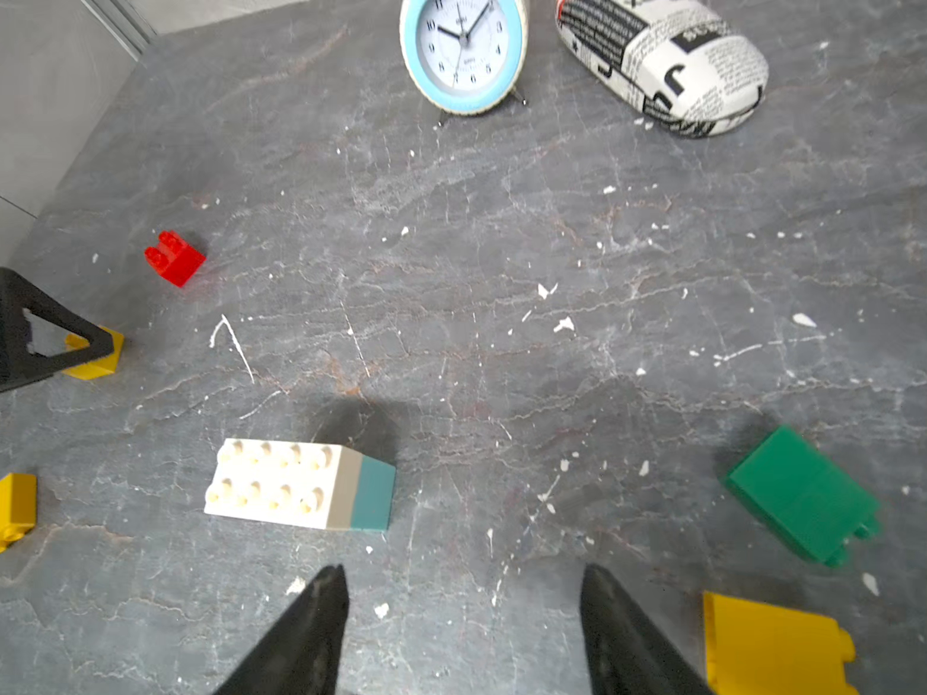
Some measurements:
From the fingertips, how far forward (along the gripper axis) is the yellow brick at pixel (4, 505)? Measure in meters. Answer in JSON.
Answer: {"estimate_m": 0.140}
Is the green brick at pixel (787, 483) still farther away than 0.043 m along the line the tool tip is pointing? Answer in JSON.
Answer: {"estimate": true}
left or right of the gripper, the green brick at pixel (787, 483)? Answer in JSON.
Answer: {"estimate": "right"}
